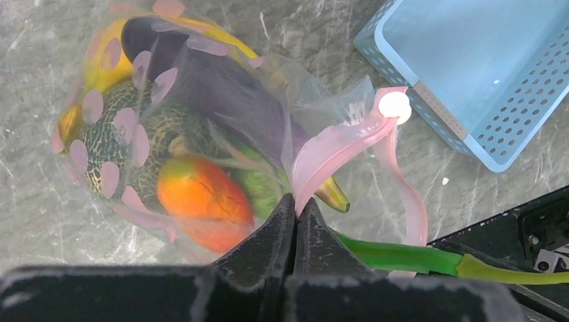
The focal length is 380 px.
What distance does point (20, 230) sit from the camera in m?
0.378

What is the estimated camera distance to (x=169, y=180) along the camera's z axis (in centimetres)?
22.7

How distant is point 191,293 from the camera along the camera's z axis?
3.4cm

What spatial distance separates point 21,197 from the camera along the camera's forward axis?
0.373m

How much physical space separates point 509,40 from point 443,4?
4.09 inches

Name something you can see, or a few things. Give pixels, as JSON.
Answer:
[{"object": "pink zipper", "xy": [341, 143]}, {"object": "yellow banana", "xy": [110, 56]}, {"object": "white slider", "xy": [396, 105]}, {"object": "clear zip-top bag", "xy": [165, 121]}]

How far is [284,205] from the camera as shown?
12.7 cm

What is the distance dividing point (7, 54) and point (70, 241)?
18.1 cm

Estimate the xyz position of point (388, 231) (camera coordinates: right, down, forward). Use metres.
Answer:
(0.129, 0.088, 0.457)

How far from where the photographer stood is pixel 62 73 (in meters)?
0.362

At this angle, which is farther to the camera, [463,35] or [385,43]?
[463,35]

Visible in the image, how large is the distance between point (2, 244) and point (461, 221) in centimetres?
51.0

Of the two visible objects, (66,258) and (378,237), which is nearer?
(66,258)

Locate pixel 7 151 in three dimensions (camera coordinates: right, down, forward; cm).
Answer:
(-25.3, -0.8, 36.5)

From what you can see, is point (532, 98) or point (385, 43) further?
point (532, 98)

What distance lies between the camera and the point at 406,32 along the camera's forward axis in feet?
1.356

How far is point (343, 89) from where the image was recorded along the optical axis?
415 millimetres

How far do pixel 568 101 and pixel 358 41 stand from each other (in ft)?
1.081
